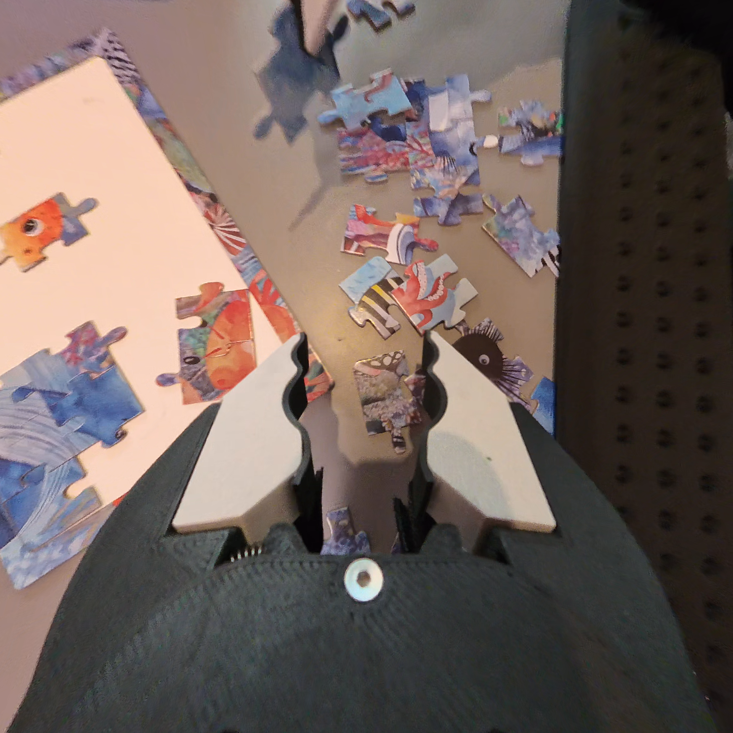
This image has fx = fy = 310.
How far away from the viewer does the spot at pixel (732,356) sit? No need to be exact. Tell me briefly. Depth: 18 centimeters.
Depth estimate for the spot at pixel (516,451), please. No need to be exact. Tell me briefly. 8 centimeters, roughly.
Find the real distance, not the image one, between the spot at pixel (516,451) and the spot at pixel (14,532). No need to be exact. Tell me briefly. Somewhere around 27 centimeters.
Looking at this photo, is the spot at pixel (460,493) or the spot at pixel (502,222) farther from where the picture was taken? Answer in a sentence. The spot at pixel (502,222) is further.
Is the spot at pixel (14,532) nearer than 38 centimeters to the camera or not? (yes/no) Yes.
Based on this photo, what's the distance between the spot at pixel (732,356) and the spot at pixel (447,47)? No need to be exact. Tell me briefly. Around 27 centimeters, point to point.
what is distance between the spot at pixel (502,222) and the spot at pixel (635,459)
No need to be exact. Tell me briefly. Roughly 16 centimeters.
